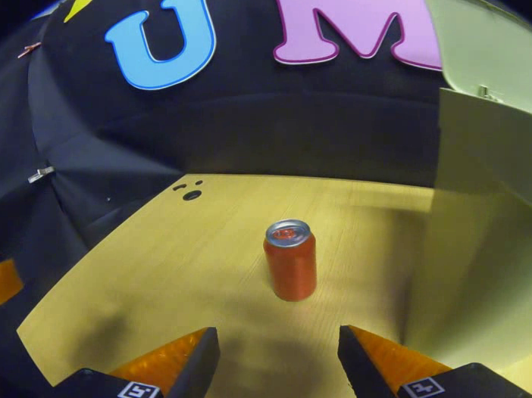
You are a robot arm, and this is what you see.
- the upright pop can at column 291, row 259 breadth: 5.8 cm
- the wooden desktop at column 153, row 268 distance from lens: 44.5 cm
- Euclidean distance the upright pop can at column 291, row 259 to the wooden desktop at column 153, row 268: 31.9 cm
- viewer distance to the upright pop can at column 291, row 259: 27.5 cm
